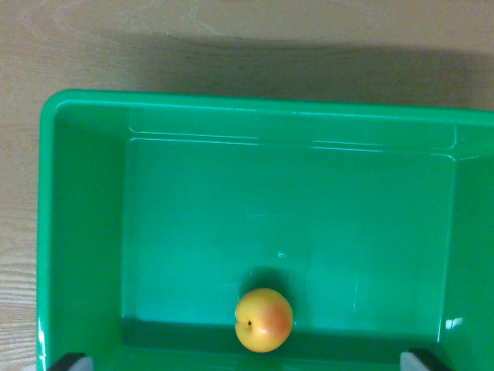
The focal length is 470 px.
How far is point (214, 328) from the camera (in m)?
0.514
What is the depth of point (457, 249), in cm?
48.2
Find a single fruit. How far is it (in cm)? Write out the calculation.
Pixel: (264, 320)
Edges: (263, 288), (263, 352)
Size in pixels = 352 - 288 = 64 px
Physical size: about 6.1 cm
Distance = focal length * physical size / size in pixels = 470 * 6.1 / 64 = 44.8 cm
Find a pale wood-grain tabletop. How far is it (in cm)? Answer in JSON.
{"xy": [231, 39], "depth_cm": 49.0}
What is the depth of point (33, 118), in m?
0.505
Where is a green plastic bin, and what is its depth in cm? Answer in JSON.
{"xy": [81, 232], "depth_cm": 42.9}
